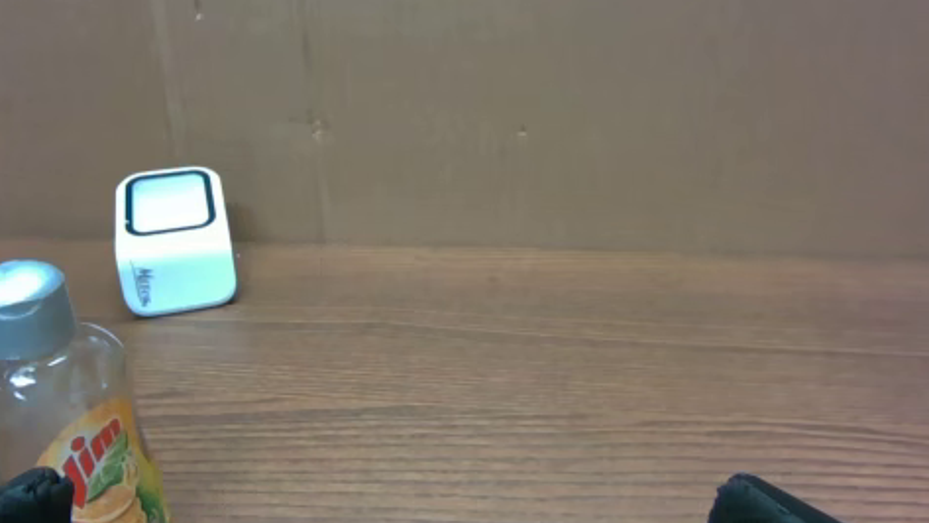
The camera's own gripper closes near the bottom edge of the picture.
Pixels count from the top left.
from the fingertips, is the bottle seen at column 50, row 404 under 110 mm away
No
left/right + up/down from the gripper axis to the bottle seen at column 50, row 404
Left by 129 mm, down by 66 mm
